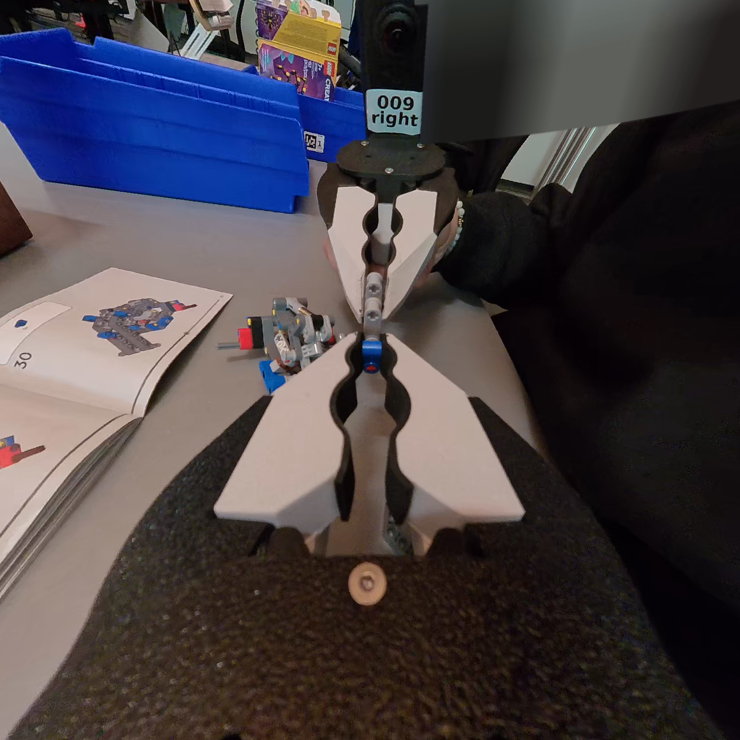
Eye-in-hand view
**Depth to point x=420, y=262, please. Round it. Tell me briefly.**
Roughly 17 centimetres from the viewpoint.

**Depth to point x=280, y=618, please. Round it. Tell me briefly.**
Roughly 5 centimetres from the viewpoint.

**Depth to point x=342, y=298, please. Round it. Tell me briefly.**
Roughly 31 centimetres from the viewpoint.

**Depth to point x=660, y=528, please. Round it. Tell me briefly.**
Roughly 15 centimetres from the viewpoint.

